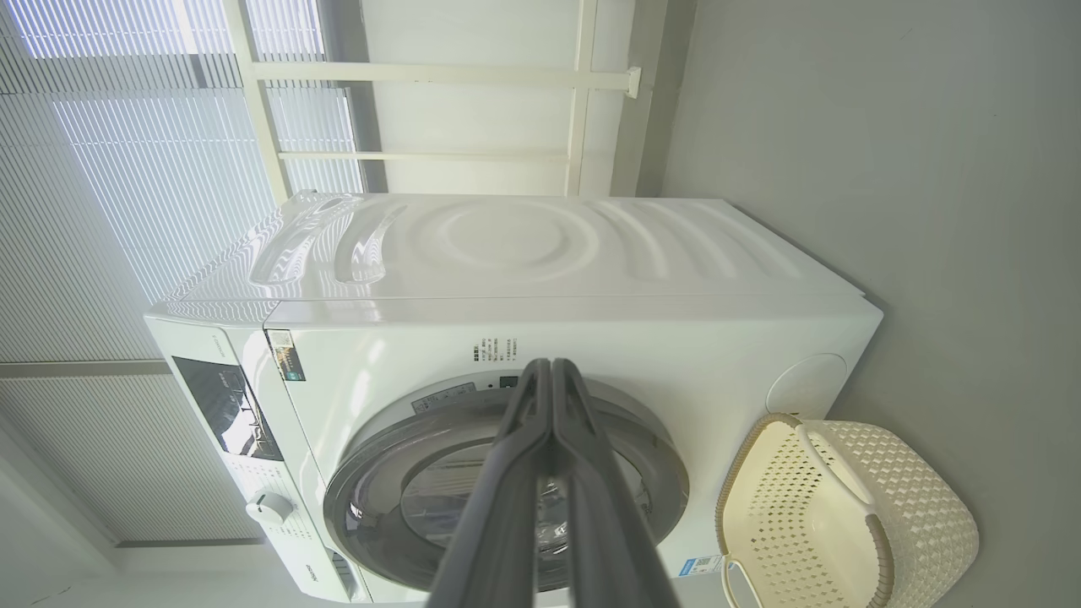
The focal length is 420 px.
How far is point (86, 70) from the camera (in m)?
1.130
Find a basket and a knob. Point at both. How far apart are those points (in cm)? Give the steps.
Basket: at (846, 526), depth ~ 57.6 cm
Knob: at (268, 507), depth ~ 59.9 cm
Offset in the image plane ~ 83.5 cm
Depth offset = 59.9 - 57.6 = 2.3 cm
Straight-line distance = sqrt(offset in the image plane**2 + depth offset**2) = sqrt(83.5**2 + 2.3**2) = 83.5 cm
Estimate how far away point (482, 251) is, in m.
0.582
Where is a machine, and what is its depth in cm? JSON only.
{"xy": [350, 336], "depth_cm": 42.5}
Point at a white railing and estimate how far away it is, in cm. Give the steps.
Position in the image: (579, 78)
Edge pixels: (246, 102), (588, 102)
Span in pixels = 588 - 246 = 342 px
Physical span ~ 94.7 cm
Distance = focal length * physical span / span in pixels = 420 * 94.7 / 342 = 116.3 cm
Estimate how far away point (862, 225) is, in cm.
53.9
